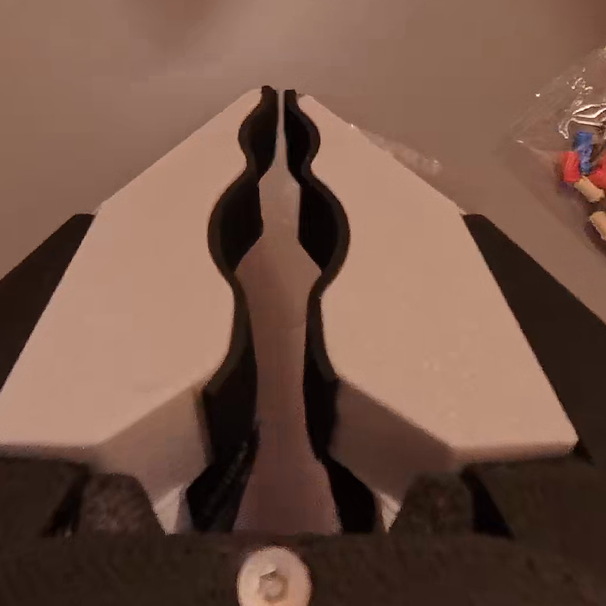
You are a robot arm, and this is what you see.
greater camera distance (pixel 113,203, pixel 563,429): Pixel 113,203
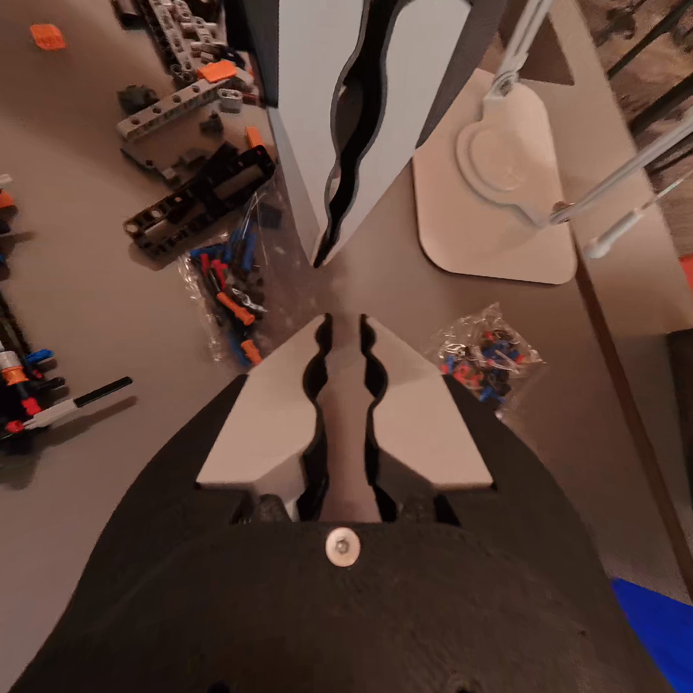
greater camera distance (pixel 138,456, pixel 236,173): Pixel 236,173
